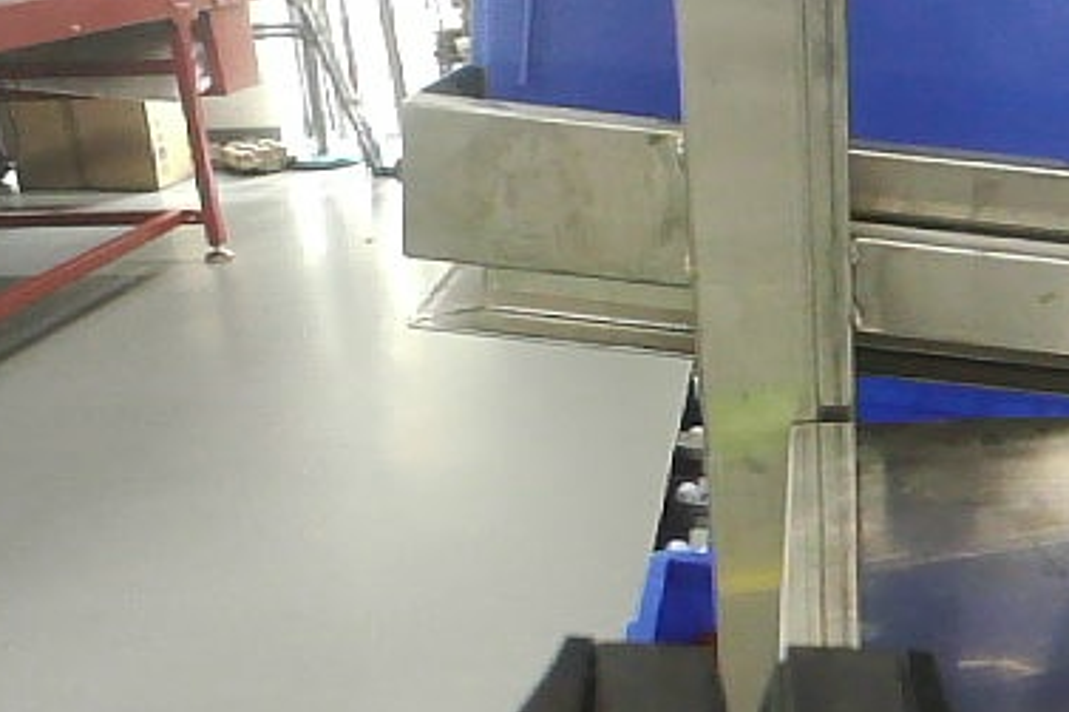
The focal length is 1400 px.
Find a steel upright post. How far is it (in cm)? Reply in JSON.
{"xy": [761, 157], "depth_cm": 54.6}
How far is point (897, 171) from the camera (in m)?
0.597
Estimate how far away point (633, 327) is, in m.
0.623
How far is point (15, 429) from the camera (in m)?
2.708
